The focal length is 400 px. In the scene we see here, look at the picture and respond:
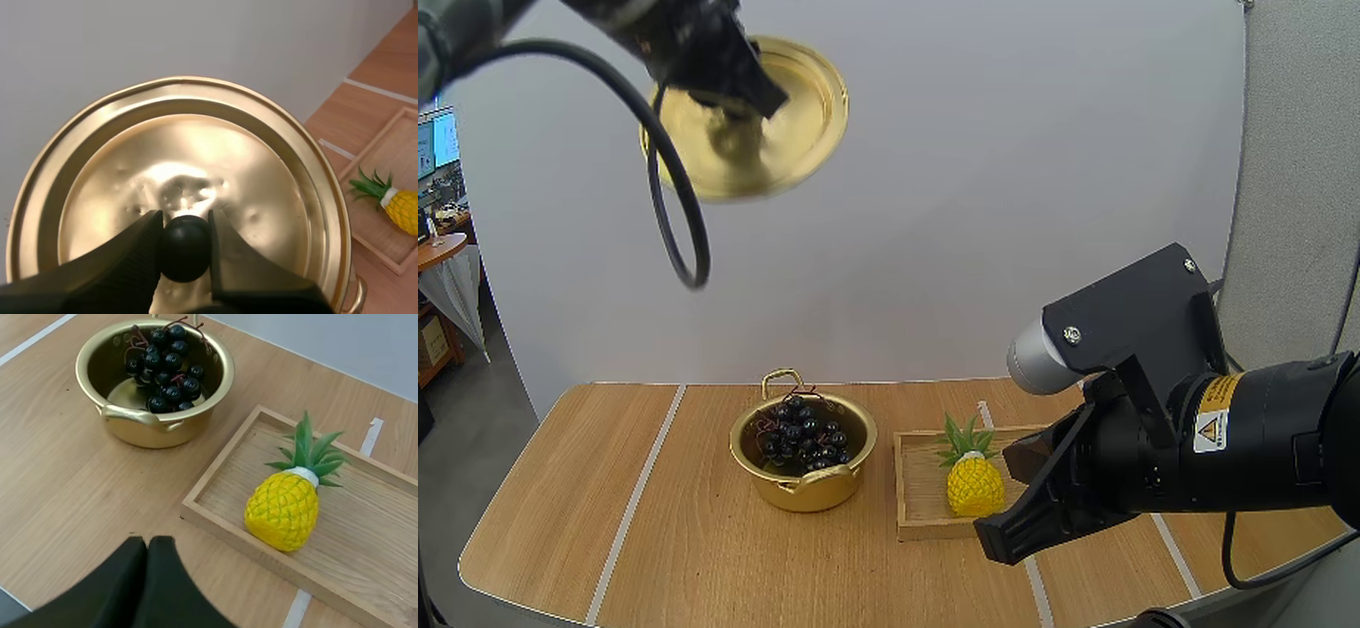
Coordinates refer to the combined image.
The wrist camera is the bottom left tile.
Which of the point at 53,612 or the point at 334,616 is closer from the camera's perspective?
the point at 53,612

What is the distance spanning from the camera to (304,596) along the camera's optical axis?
1.168ft

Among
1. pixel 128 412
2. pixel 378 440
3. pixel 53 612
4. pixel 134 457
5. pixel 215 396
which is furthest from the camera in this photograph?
pixel 378 440

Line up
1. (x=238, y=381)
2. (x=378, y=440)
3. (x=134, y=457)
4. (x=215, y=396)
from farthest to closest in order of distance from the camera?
(x=238, y=381), (x=378, y=440), (x=134, y=457), (x=215, y=396)

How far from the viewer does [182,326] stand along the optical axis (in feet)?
1.485

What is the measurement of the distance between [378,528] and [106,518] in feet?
0.862

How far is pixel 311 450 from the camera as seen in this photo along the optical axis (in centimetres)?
38.3

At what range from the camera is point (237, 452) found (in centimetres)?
43.3

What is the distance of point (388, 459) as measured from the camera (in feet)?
1.501

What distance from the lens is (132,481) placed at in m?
0.410

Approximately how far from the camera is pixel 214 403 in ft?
1.270

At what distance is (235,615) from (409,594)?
155mm

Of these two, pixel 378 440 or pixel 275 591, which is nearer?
pixel 275 591

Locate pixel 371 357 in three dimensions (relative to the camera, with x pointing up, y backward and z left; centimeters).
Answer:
(14.5, -50.5, -20.7)

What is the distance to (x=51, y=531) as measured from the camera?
1.215 ft

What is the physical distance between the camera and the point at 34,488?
0.395m

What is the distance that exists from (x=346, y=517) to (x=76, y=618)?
14.40 inches

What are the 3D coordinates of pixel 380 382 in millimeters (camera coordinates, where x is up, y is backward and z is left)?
(116, -526, -225)

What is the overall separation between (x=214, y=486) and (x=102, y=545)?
121 mm

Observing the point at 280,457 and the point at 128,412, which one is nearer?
the point at 128,412

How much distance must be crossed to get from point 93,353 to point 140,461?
12.9cm

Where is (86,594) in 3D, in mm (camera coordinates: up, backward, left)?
(-24, -79, 24)

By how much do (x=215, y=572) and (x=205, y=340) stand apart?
0.256m
